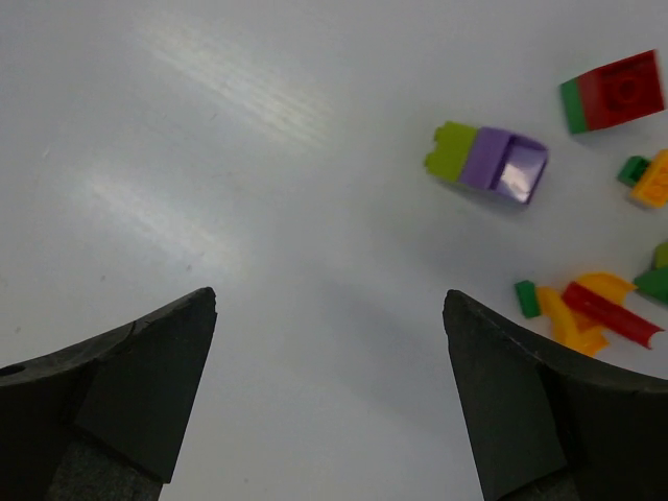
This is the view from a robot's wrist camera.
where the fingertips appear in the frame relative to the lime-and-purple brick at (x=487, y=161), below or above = below
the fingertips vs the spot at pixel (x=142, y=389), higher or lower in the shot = higher
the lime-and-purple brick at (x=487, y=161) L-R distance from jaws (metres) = right: 0.081
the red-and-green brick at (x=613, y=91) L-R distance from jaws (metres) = right: 0.149
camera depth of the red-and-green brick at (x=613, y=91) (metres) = 0.216
